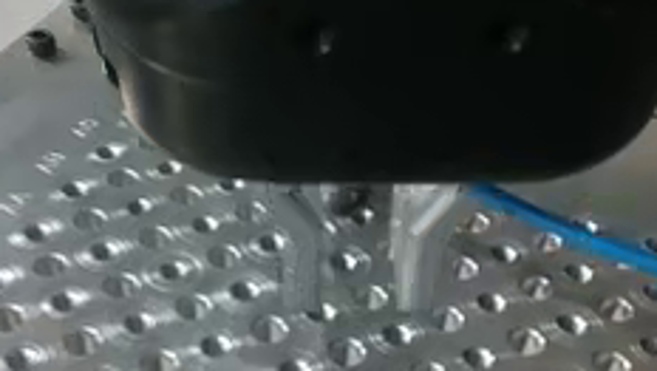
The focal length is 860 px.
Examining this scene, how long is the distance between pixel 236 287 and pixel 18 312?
5.4 cm

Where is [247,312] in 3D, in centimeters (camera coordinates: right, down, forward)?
(-2.0, 3.2, 21.2)

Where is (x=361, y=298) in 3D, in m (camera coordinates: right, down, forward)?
(0.008, 0.029, 0.219)

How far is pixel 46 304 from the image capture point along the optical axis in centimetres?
20.8

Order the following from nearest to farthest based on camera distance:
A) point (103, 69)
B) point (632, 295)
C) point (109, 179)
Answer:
point (632, 295)
point (109, 179)
point (103, 69)

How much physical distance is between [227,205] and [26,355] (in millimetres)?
73

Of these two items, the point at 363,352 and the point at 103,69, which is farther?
the point at 103,69

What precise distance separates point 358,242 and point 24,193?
0.10 metres

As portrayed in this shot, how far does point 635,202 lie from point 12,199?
18.1 centimetres

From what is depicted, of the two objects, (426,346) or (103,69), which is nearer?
(426,346)

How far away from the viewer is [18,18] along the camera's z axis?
1682mm

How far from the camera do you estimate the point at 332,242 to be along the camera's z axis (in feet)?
0.77

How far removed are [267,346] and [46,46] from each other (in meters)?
0.15

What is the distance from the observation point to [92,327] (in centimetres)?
20.3

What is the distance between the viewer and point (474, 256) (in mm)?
236

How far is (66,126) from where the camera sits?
268 mm

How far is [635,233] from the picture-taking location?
9.78 inches

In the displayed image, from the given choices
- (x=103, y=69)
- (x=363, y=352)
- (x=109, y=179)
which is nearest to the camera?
(x=363, y=352)

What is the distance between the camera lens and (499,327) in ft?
0.71

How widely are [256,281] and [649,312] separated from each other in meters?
0.10

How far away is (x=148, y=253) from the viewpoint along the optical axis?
0.23m

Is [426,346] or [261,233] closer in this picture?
[426,346]

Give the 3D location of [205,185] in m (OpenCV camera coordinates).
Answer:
(-0.036, 0.000, 0.250)
